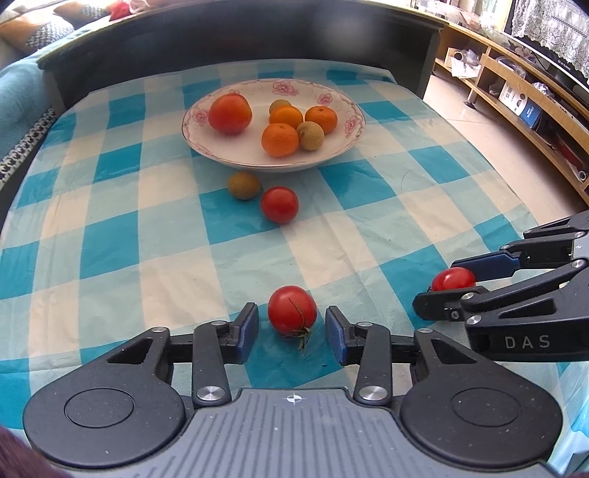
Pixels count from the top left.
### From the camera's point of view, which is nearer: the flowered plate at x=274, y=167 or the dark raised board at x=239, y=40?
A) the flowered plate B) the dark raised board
A

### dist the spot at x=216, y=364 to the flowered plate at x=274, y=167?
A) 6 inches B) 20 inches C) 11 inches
A

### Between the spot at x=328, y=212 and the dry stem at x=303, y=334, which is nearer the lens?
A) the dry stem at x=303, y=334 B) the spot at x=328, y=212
A

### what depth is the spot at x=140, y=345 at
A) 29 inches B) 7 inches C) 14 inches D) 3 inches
D

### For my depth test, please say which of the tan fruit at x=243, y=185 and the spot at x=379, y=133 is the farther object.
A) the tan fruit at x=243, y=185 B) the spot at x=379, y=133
B

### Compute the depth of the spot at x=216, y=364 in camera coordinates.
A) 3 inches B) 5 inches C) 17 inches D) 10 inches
A

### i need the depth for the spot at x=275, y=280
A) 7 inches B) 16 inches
A

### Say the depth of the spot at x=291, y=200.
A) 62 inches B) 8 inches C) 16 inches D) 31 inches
B

